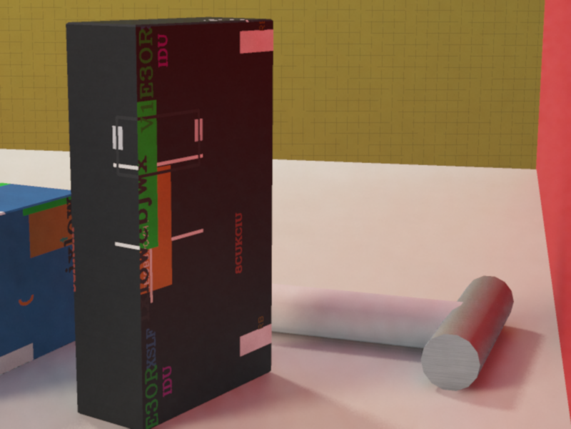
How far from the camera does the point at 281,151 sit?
3.353 metres

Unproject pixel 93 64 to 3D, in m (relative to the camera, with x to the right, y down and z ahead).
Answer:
(-0.076, -0.059, 0.450)

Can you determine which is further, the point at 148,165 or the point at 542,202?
the point at 542,202

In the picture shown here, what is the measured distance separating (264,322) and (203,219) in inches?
2.84

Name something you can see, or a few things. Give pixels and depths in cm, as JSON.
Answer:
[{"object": "box", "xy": [170, 211], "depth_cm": 46.5}]

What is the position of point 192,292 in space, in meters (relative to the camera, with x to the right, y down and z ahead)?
(-0.039, 0.033, 0.483)

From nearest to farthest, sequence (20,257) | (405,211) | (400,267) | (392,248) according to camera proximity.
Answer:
(20,257) < (400,267) < (392,248) < (405,211)

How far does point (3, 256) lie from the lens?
0.527 m

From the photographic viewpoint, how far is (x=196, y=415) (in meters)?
0.488

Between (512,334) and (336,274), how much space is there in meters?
0.151

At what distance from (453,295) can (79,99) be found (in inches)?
11.77

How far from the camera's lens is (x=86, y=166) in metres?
0.461

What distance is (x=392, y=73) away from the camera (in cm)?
331.9

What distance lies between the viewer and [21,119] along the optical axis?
10.845 feet

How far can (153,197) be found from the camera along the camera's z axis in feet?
1.492

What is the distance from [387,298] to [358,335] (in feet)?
0.078

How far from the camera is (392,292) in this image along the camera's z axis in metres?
0.680
